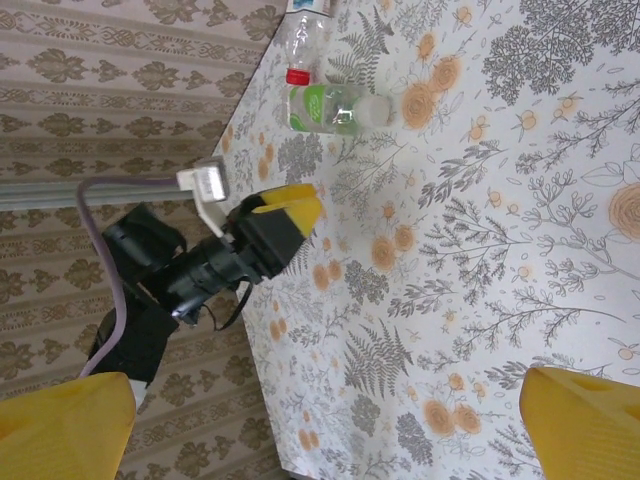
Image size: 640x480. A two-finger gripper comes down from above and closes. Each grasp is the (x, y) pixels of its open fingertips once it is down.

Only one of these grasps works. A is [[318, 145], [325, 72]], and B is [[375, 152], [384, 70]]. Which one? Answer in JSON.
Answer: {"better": "A", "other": "off_balance"}

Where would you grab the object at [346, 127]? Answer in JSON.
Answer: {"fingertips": [[329, 142], [333, 76]]}

